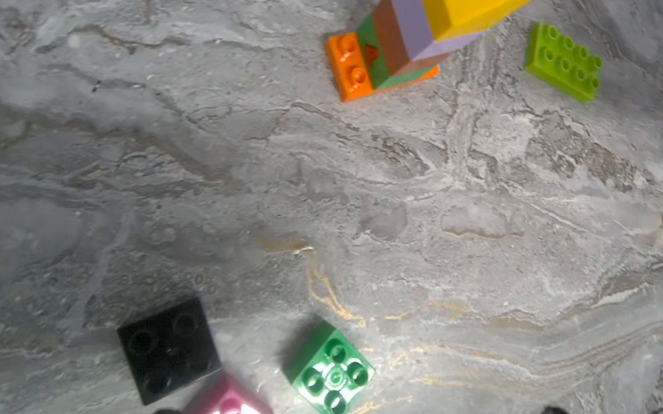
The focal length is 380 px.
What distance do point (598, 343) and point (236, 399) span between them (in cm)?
26.4

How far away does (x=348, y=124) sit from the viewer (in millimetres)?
213

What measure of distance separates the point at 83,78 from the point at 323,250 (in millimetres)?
130

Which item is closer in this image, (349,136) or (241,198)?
(241,198)

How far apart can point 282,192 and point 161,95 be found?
6.9 centimetres

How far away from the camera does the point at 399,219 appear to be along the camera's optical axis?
0.22m

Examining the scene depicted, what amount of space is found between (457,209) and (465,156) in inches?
1.31

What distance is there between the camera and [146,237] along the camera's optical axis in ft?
0.58

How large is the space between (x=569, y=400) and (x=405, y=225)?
17.8 cm

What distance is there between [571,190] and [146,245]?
27.9cm

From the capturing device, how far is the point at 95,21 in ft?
0.58

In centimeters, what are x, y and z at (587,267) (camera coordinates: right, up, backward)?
(19.4, -4.3, -26.8)

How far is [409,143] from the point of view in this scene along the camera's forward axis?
22.5 centimetres

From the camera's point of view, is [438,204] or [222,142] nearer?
[222,142]

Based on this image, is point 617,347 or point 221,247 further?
point 617,347

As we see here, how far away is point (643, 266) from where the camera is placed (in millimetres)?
288

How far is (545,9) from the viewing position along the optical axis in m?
0.27

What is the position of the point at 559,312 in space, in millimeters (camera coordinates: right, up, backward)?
(164, -71, -256)

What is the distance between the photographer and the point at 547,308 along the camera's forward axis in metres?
0.25

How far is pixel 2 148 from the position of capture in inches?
6.43

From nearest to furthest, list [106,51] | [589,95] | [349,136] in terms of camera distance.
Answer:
[106,51], [349,136], [589,95]

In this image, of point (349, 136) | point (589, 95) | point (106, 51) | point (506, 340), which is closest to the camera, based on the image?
point (106, 51)

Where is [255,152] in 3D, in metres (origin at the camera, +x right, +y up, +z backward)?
(-0.038, 0.026, -0.195)
